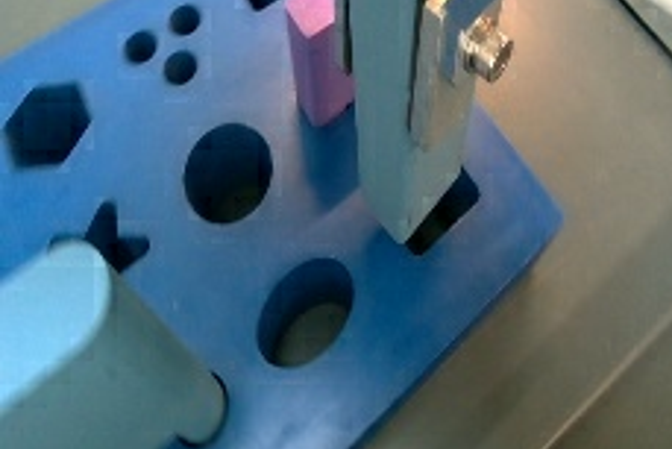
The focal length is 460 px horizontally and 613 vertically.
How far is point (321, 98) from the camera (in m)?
0.221
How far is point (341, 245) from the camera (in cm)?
21.2
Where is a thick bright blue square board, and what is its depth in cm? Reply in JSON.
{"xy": [145, 115], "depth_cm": 23.5}
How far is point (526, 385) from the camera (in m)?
0.238
